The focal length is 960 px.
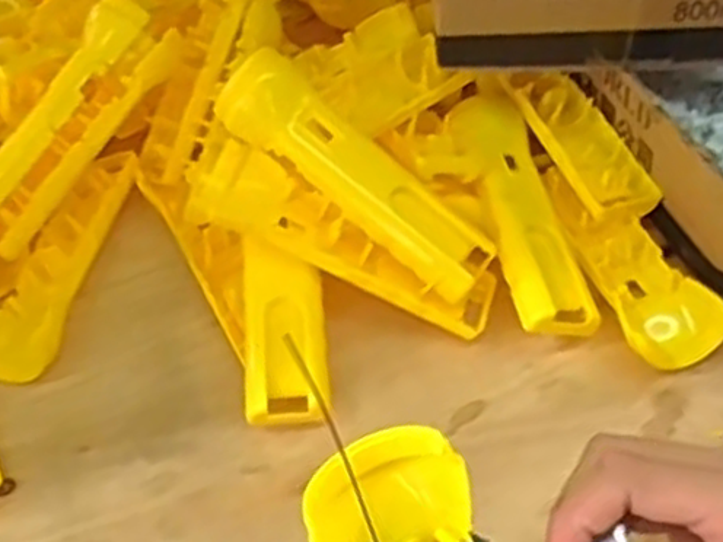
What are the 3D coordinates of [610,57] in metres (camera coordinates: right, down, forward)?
(0.134, -0.115, 0.520)

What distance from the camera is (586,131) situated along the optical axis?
568 millimetres

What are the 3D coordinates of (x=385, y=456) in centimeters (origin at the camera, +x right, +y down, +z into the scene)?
(0.7, 5.8, 29.9)

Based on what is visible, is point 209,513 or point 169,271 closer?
point 209,513

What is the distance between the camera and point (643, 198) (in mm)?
539

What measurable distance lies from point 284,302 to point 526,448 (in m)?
0.141

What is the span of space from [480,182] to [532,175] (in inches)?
1.32

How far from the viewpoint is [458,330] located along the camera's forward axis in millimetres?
503

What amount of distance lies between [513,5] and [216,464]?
277mm

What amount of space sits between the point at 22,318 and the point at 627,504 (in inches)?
13.73

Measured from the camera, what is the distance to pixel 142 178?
1.932ft

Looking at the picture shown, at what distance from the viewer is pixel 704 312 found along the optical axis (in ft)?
1.592

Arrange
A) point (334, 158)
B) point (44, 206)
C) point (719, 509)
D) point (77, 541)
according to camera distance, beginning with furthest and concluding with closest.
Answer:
point (44, 206) → point (334, 158) → point (77, 541) → point (719, 509)

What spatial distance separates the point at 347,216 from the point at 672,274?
17.4 cm

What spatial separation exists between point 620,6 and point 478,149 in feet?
0.355

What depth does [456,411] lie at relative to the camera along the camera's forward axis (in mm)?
481

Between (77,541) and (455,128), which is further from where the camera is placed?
(455,128)

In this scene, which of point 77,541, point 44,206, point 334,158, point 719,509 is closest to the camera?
point 719,509

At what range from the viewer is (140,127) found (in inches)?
24.19

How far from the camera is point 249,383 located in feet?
1.566

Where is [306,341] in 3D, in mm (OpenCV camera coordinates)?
(-28, 36, 491)

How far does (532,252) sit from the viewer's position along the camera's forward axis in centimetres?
50.5

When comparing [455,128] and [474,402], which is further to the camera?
[455,128]
